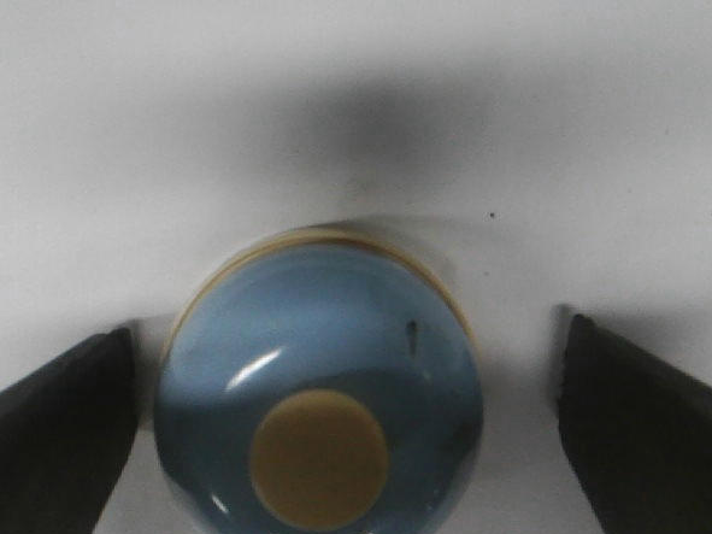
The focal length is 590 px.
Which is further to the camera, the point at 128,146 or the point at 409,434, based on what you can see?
the point at 128,146

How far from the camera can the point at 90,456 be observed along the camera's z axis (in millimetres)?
92

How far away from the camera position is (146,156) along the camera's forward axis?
12.5 cm

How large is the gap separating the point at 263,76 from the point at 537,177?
2.49 inches

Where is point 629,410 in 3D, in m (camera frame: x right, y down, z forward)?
(0.039, 0.020, 0.087)

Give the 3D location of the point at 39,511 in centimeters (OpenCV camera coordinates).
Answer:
(-4.1, 3.1, 7.8)

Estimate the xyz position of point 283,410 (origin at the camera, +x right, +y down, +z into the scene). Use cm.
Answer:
(-1.1, 2.1, 8.9)

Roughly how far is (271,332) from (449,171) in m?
0.057

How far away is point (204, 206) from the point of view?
0.126 m

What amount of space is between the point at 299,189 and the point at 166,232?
0.030 m

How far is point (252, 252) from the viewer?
0.392ft

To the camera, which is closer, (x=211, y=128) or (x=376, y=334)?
(x=376, y=334)

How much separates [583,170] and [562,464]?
6.5 cm

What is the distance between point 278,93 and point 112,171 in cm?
3.9

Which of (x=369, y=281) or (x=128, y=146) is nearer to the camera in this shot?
(x=369, y=281)

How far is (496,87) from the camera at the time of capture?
4.98 inches

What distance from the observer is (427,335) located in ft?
0.326

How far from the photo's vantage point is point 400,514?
96mm

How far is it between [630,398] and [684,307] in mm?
58

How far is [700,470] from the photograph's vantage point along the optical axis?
7.2cm

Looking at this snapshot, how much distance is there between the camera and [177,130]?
0.409 ft
